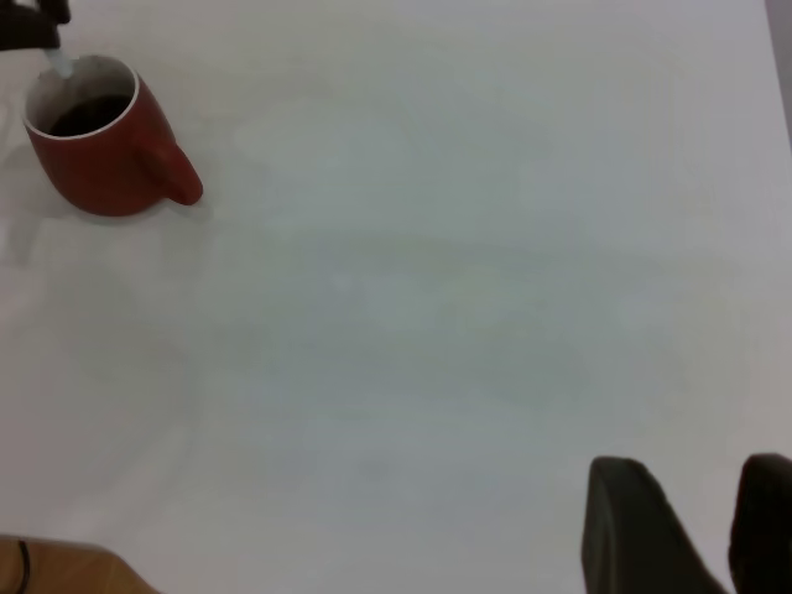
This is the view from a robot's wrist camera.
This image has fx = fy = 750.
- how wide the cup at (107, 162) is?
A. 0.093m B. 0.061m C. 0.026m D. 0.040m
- A.
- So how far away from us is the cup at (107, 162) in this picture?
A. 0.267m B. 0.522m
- B.
